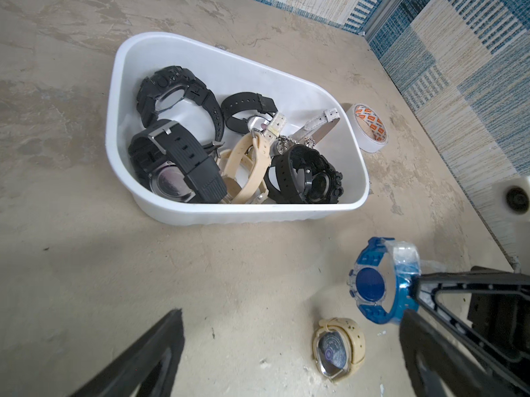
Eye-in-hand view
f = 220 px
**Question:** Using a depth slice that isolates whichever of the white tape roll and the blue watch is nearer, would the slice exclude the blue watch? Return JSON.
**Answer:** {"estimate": "no"}

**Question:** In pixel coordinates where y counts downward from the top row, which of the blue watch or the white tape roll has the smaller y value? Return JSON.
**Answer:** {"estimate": "the white tape roll"}

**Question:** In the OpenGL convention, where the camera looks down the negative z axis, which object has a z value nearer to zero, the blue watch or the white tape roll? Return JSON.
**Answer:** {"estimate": "the blue watch"}

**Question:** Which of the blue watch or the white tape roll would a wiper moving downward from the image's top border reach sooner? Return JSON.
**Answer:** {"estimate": "the white tape roll"}

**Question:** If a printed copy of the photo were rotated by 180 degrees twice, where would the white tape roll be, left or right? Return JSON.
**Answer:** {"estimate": "right"}

